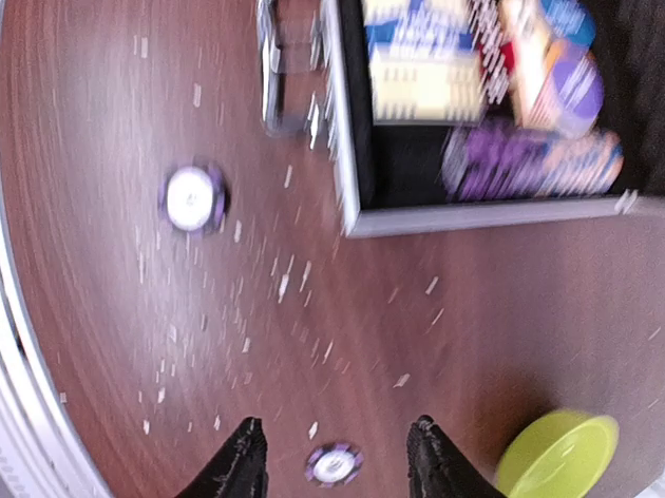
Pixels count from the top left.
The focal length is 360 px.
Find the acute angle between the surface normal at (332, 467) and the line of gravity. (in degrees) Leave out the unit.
1
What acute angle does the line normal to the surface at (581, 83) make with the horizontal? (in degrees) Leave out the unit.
88
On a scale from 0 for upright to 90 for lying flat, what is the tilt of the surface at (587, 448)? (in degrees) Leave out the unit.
17
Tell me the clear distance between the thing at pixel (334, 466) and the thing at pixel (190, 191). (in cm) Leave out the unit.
17.4
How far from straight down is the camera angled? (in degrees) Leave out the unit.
11
